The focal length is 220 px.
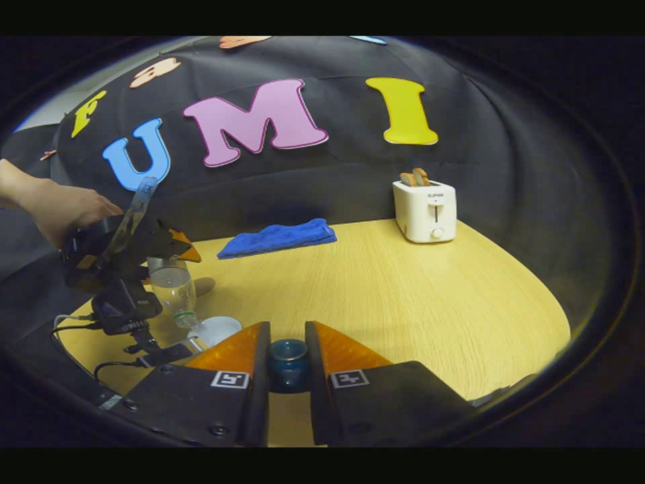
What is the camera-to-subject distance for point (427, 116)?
47.5 cm

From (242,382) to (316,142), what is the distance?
62.0cm

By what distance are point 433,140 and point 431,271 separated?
440 millimetres

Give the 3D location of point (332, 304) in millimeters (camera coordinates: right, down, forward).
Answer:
(20, 127, 374)

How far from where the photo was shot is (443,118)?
47.1 cm

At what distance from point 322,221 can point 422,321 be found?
0.50 metres

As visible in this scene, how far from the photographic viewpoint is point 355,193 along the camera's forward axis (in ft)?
2.13

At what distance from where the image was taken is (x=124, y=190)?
58.4 cm

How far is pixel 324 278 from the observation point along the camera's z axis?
1.493ft

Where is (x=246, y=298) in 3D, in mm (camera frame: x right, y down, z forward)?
(-161, 140, 424)

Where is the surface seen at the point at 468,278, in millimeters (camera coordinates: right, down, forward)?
(292, 76, 347)

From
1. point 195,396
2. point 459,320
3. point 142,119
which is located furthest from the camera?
point 142,119

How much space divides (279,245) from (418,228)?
1.286 feet

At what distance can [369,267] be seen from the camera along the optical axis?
463mm

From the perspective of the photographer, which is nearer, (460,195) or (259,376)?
(259,376)

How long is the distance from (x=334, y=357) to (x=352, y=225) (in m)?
0.63

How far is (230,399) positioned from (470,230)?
26.63 inches

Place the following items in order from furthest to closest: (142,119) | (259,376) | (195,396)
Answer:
(142,119) > (259,376) > (195,396)

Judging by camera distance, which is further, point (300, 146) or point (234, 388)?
point (300, 146)

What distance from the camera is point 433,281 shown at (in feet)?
1.21

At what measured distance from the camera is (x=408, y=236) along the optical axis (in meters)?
0.52

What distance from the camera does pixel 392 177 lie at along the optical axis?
60.6cm

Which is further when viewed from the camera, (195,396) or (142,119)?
(142,119)
